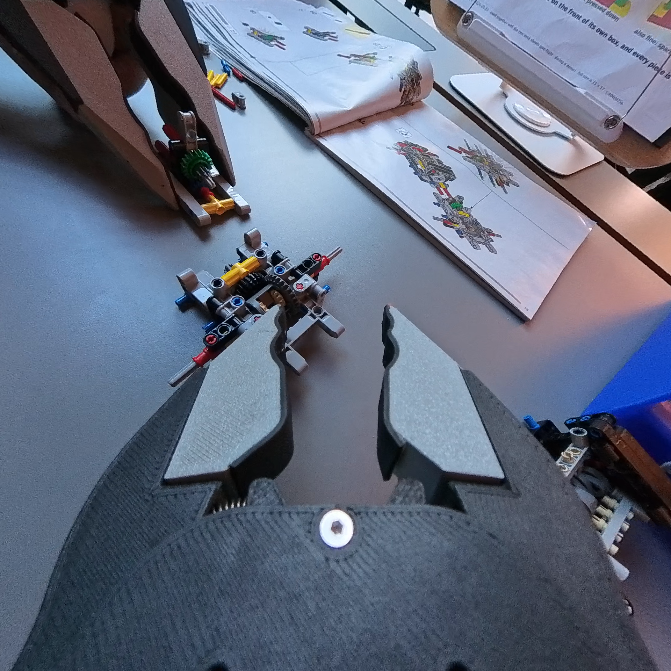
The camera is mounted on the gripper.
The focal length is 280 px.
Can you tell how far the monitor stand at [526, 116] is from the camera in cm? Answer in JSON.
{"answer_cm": 40.0}
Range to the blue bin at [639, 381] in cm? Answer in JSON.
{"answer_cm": 18.9}
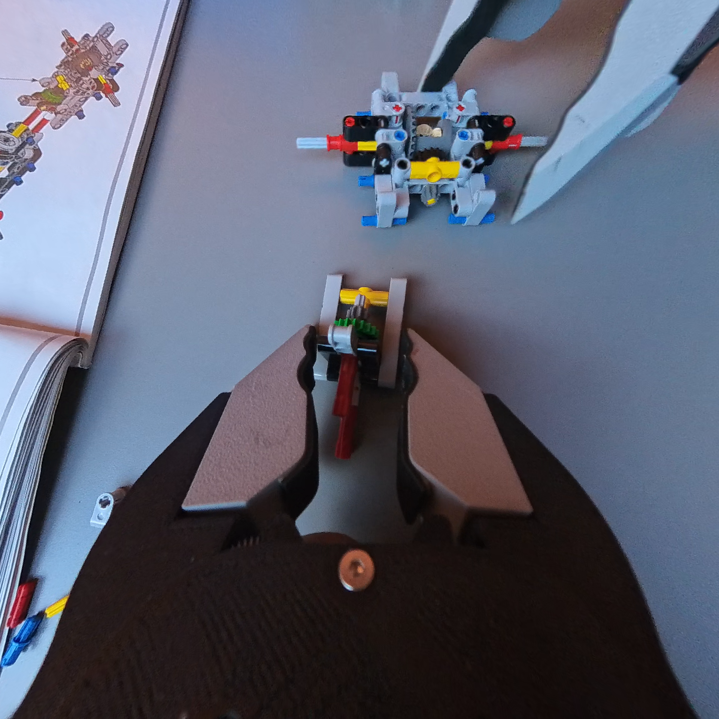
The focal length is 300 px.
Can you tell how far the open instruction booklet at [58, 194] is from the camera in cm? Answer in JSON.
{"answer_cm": 16.3}
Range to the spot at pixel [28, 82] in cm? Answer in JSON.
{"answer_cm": 17.9}
